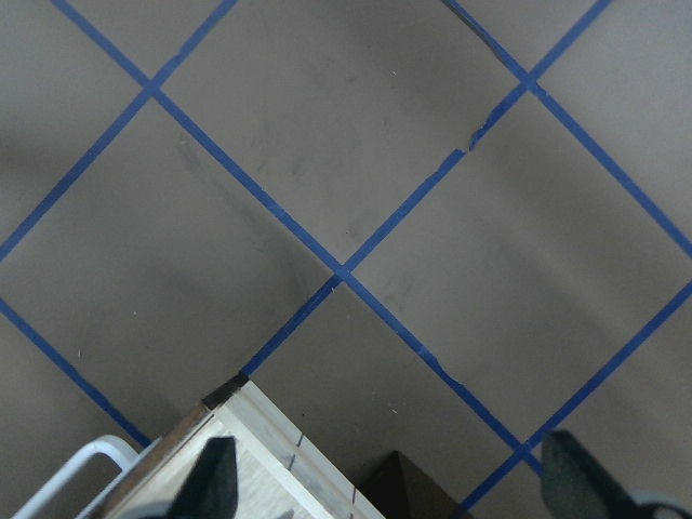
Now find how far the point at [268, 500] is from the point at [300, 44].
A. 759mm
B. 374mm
B. 374mm
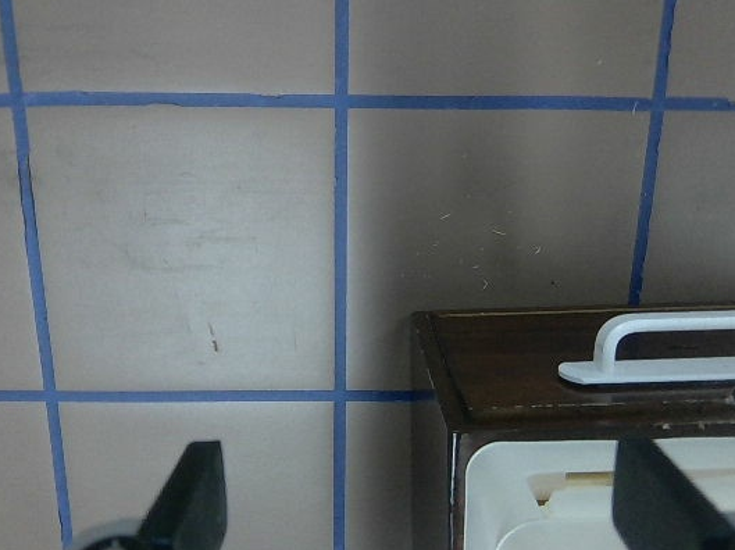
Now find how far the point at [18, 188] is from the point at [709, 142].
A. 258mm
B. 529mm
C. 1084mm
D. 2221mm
B. 529mm
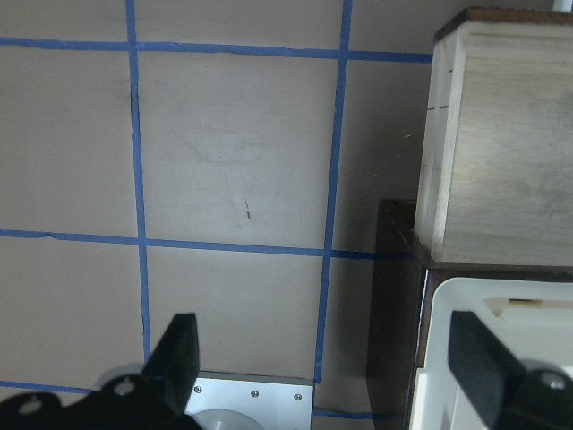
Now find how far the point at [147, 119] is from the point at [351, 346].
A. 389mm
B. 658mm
A. 389mm
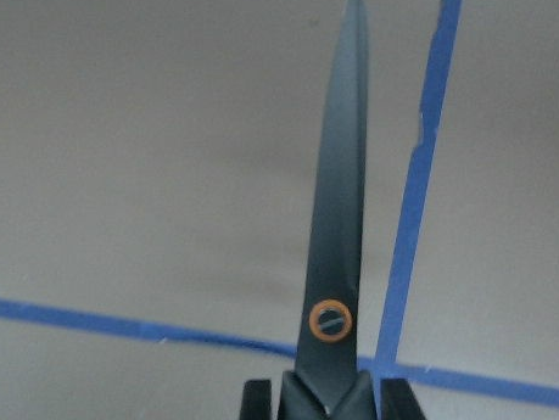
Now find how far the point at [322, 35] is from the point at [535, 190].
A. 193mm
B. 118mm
B. 118mm
